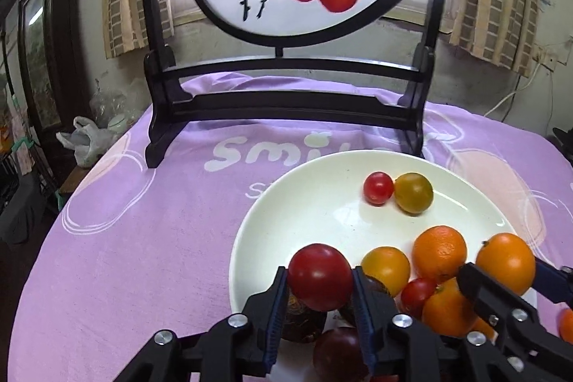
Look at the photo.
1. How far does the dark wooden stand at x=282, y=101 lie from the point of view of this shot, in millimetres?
292 mm
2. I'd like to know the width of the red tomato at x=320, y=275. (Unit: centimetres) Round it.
3 cm
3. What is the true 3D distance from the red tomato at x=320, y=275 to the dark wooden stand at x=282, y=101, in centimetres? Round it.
26 cm
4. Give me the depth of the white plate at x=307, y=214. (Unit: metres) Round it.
0.22 m
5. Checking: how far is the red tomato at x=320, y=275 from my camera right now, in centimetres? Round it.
10 cm
